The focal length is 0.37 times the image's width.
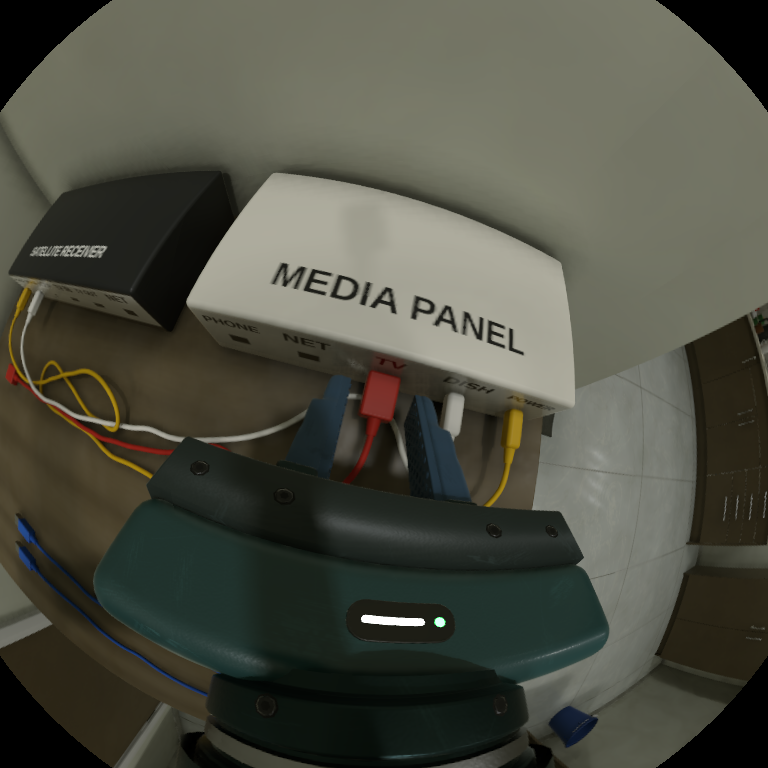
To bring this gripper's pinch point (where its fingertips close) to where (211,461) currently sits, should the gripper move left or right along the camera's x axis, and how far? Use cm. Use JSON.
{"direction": "left", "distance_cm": 3.7}

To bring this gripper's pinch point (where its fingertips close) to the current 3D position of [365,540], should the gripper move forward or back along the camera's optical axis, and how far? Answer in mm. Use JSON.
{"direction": "back", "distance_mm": 102}

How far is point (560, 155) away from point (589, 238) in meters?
0.081

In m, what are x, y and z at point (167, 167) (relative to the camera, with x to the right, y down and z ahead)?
(-0.207, -0.207, 0.156)

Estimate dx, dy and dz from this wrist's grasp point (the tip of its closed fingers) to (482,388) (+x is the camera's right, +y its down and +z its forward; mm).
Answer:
(61, -7, 8)

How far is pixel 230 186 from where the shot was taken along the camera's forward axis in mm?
190

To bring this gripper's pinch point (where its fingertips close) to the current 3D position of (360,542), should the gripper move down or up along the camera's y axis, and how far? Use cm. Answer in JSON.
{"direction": "down", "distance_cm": 2.2}

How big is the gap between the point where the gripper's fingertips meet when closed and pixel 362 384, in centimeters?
5.3

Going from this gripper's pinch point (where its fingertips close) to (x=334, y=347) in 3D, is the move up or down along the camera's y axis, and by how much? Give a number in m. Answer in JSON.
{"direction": "up", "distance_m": 0.029}

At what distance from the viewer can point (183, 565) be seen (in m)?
0.032

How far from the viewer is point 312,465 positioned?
8.2cm

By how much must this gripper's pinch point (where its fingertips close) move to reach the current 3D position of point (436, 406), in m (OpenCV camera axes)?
(0.042, 0.007, 0.056)

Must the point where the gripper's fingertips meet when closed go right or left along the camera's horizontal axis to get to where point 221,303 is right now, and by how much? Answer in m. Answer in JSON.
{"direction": "left", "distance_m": 0.085}

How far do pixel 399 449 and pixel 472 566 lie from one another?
0.467 ft

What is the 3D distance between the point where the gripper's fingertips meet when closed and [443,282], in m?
0.080

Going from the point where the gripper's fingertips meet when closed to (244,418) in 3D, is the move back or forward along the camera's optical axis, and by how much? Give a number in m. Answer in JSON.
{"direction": "forward", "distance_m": 0.028}

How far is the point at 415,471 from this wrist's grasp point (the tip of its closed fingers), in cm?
5.1

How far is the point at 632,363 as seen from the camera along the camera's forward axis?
12.23 inches

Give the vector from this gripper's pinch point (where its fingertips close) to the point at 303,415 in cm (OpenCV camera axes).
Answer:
(-5.1, 1.2, 3.3)

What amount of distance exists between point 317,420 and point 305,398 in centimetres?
9.4
